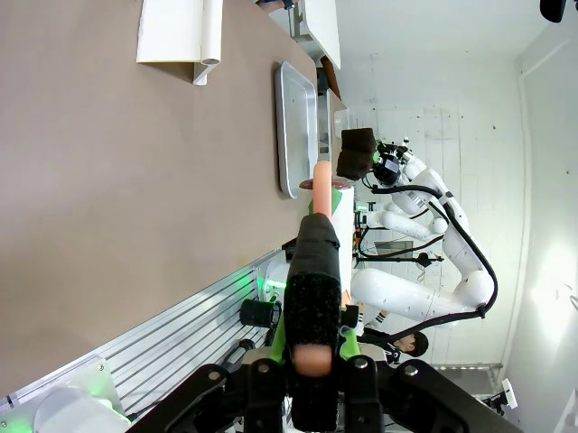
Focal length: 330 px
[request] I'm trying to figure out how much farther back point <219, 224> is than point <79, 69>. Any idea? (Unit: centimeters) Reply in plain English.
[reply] The depth of point <219, 224> minus the depth of point <79, 69> comes out to 28.6cm.
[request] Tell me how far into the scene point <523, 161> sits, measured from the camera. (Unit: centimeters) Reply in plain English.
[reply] Measured from the camera, point <523, 161> is 294.1cm away.
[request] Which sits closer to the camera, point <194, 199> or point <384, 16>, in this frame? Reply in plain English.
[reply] Of the two, point <194, 199> and point <384, 16>, the one nearest the camera is point <194, 199>.
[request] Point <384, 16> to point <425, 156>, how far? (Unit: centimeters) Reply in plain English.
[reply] The direct distance between point <384, 16> and point <425, 156> works out to 159.1cm.
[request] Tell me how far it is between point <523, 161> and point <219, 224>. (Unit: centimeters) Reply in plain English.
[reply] The distance of point <523, 161> from point <219, 224> is about 368.0cm.
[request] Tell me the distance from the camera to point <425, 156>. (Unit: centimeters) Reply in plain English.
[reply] Point <425, 156> is at a depth of 337.7cm.
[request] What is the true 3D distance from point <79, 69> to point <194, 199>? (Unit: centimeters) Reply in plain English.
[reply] Measured point to point, point <79, 69> and point <194, 199> are 26.7cm apart.
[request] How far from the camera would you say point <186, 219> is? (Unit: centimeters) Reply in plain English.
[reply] Seen from the camera, point <186, 219> lies at a depth of 47.6cm.
